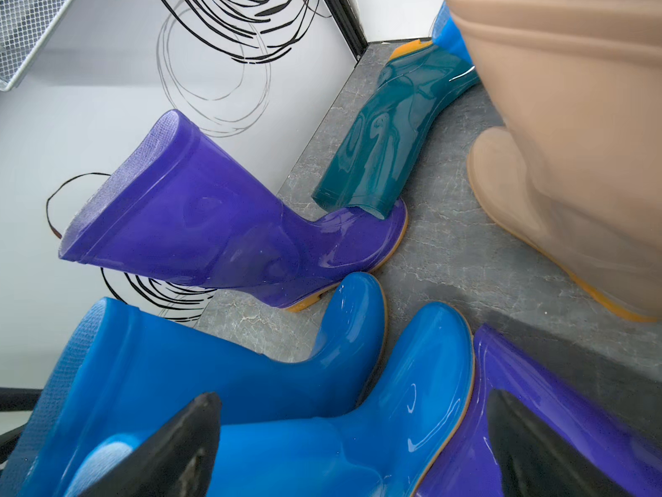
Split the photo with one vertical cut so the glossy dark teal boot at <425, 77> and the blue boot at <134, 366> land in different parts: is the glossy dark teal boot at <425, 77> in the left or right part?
right
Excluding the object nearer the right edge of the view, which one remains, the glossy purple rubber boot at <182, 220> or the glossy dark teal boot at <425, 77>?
the glossy purple rubber boot
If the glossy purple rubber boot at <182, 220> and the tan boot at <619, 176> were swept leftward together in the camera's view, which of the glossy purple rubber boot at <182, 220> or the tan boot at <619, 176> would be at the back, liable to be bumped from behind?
the tan boot
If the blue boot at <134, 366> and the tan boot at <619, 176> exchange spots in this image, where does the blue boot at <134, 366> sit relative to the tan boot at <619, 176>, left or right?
right
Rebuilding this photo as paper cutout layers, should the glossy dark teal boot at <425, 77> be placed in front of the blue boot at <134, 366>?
no
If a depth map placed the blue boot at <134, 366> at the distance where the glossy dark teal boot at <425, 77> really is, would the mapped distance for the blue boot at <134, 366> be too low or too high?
too high
